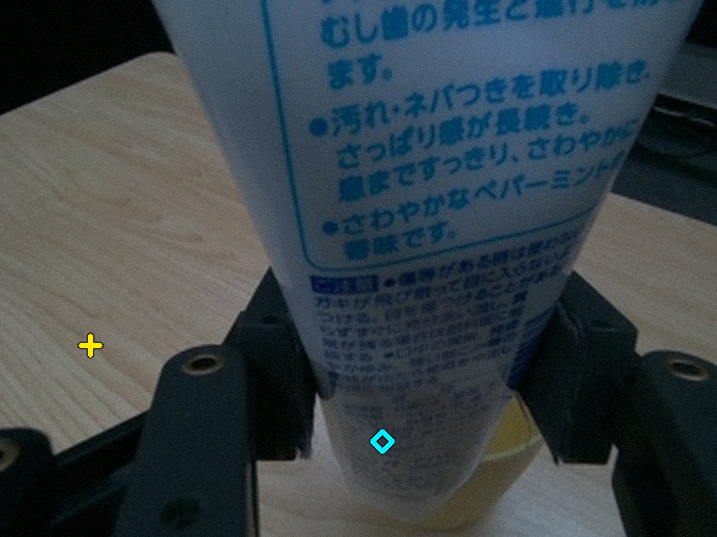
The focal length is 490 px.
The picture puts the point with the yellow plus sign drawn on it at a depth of 12.6 inches.
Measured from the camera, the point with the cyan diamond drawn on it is 3.5 inches away.
